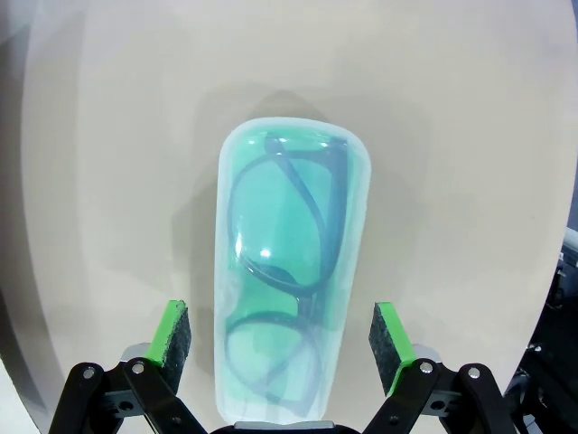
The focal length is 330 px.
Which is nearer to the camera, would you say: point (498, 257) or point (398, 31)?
Point (398, 31).
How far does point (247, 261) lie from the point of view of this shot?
Approximately 14 centimetres.
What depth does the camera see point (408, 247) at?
Approximately 17 centimetres.
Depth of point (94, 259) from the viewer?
Approximately 16 centimetres.
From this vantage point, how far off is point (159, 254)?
Approximately 16 centimetres.
